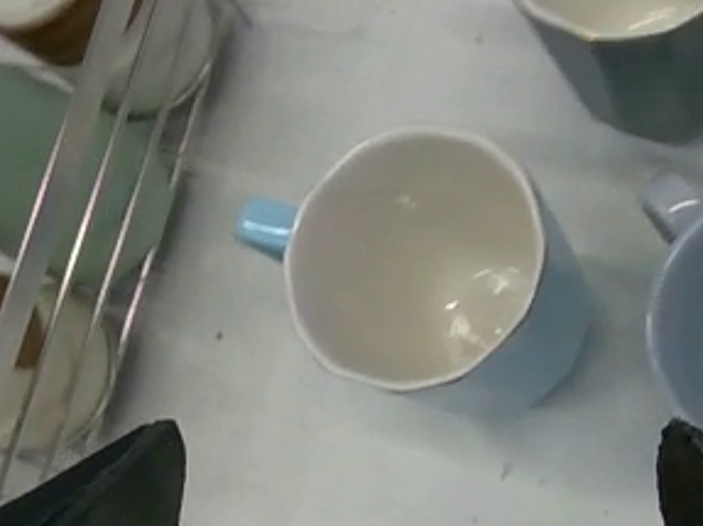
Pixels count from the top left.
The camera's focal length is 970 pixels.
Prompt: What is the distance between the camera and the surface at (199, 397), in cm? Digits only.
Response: 43.0

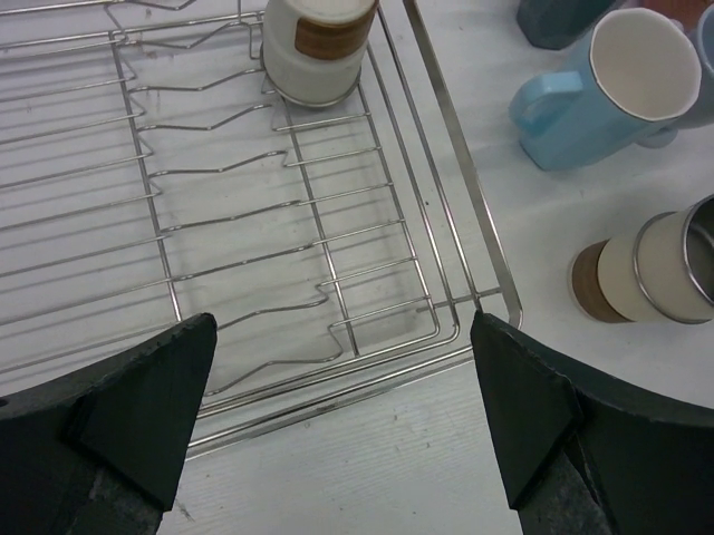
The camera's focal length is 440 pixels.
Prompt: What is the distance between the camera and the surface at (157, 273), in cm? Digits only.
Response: 31.5

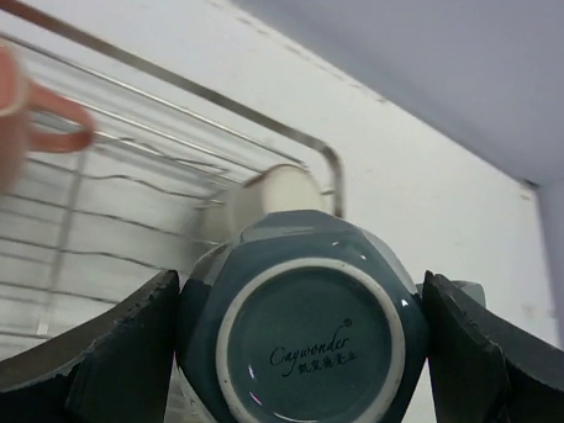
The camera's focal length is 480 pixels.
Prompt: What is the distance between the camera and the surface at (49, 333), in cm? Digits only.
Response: 35.2

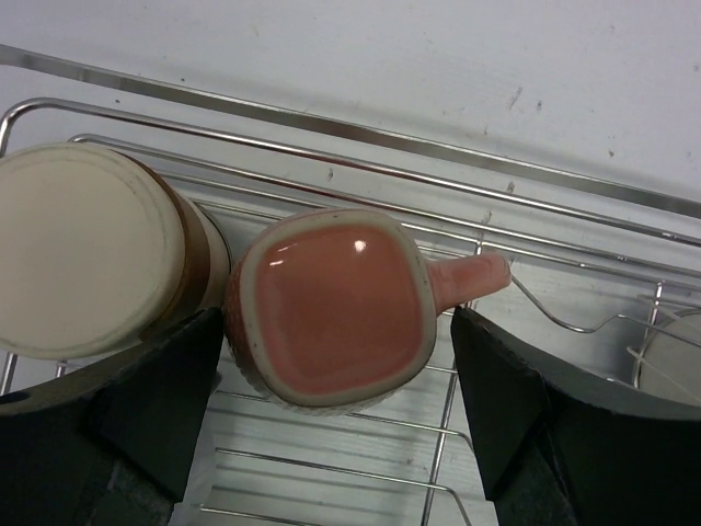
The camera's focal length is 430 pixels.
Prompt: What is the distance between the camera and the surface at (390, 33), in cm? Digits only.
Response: 24.7

